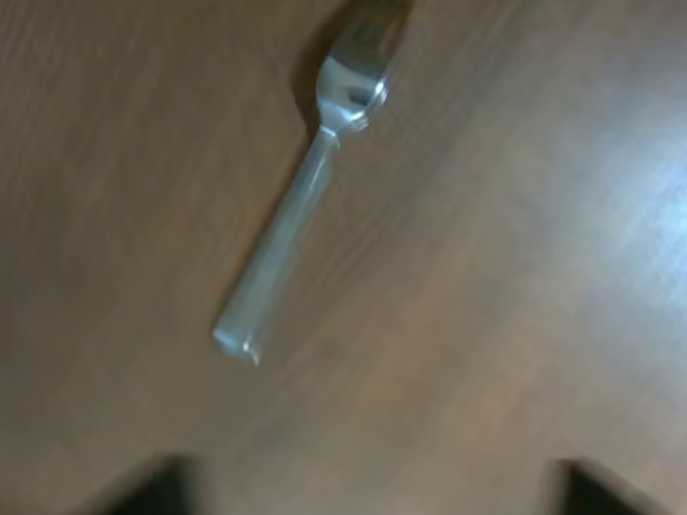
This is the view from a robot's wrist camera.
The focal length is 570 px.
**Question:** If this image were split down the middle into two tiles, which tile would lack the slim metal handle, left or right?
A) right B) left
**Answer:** A) right

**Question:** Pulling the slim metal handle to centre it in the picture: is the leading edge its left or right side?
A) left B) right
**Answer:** B) right

